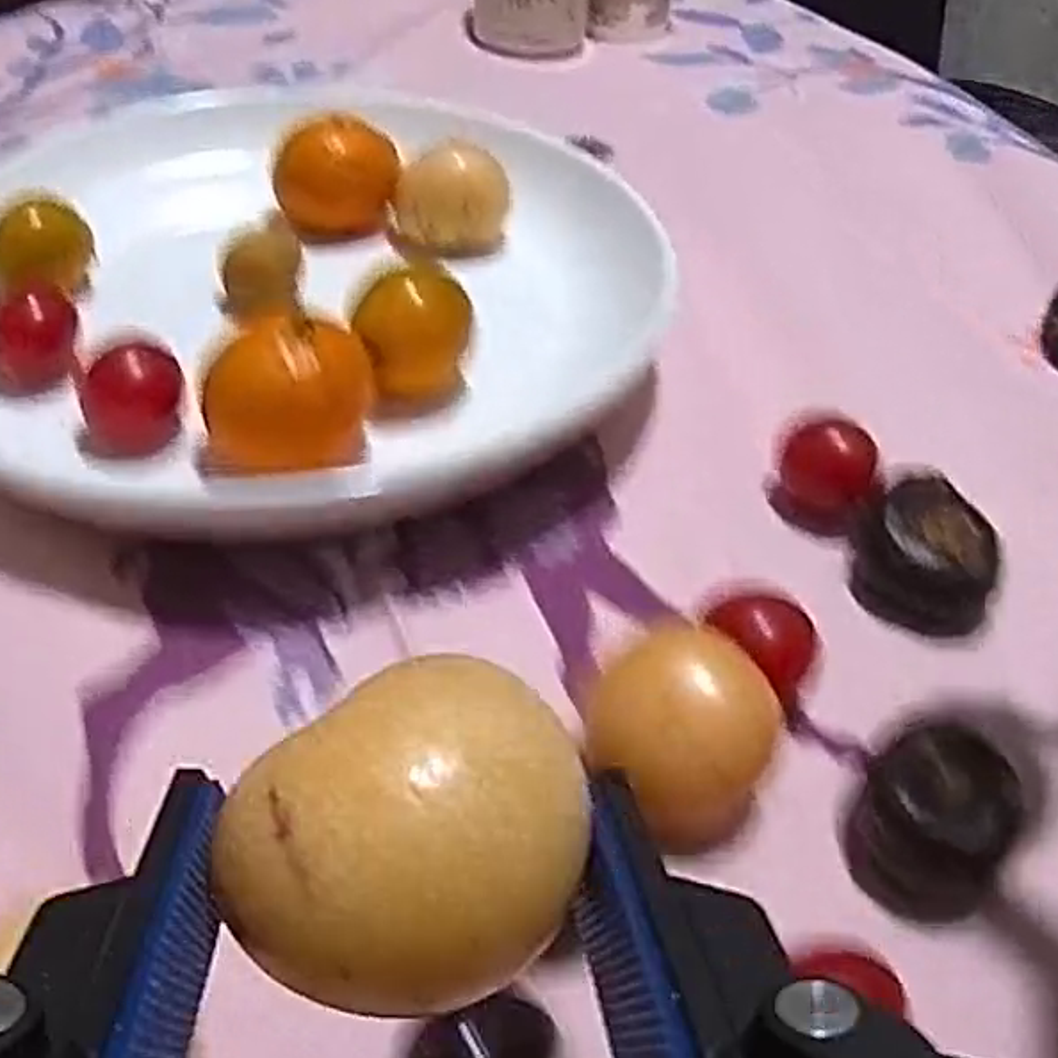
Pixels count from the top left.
Prompt: Any idea how wide the yellow pear-like fruit seen at (406, 850) is? Answer in centimetres. Format: JSON
Response: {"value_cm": 3.8}

Prompt: What's the distance from my viewpoint to the red tomato seen at (763, 624)? Answer in centimetres. Format: JSON
Response: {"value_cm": 23.9}

